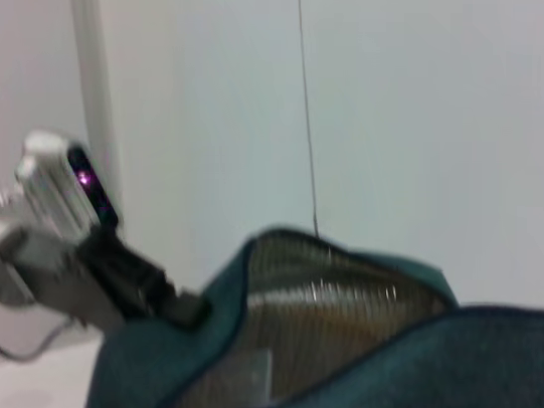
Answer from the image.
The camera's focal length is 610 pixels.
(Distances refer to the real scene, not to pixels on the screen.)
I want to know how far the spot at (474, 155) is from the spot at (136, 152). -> approx 779mm
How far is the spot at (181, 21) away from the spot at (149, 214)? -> Best guess: 387mm.
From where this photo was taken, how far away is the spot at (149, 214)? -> Approximately 1173mm.
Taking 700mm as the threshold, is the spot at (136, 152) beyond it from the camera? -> Yes
